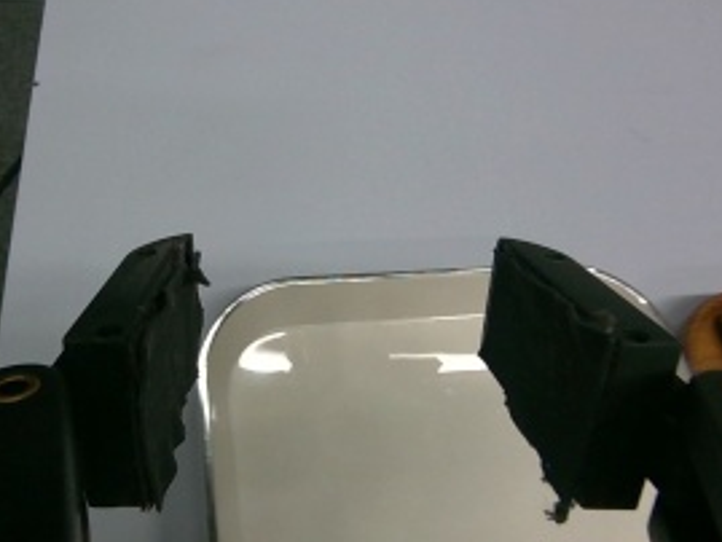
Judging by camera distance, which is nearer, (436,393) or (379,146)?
(436,393)

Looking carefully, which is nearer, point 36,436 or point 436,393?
point 36,436

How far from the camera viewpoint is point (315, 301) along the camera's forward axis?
0.589 ft

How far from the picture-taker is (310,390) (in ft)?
0.577

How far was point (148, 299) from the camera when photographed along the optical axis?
3.11 inches

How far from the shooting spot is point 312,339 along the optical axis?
7.24 inches

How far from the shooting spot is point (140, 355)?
0.236 feet

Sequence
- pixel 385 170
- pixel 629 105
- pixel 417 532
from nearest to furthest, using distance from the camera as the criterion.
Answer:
pixel 417 532, pixel 385 170, pixel 629 105

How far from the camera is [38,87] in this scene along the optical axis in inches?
8.13

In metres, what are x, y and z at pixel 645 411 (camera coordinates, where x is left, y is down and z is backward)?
(-0.036, 0.018, -0.079)

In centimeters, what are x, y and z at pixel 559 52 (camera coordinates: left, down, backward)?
(-9.4, -10.6, -29.2)

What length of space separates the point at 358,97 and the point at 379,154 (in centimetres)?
3.1

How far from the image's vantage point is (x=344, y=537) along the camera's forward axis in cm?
15.8

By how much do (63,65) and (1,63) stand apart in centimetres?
92.6

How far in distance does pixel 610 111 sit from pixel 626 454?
0.764ft

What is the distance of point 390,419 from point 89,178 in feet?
0.425

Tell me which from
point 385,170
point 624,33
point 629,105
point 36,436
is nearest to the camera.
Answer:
point 36,436

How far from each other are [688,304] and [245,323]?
6.54 inches

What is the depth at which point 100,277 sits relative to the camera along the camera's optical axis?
0.581 feet

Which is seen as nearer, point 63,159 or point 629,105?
point 63,159

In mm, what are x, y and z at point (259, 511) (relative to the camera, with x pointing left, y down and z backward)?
(28, 65, -155)

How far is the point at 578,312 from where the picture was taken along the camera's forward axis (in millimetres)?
83

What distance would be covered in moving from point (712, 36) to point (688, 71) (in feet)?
0.131
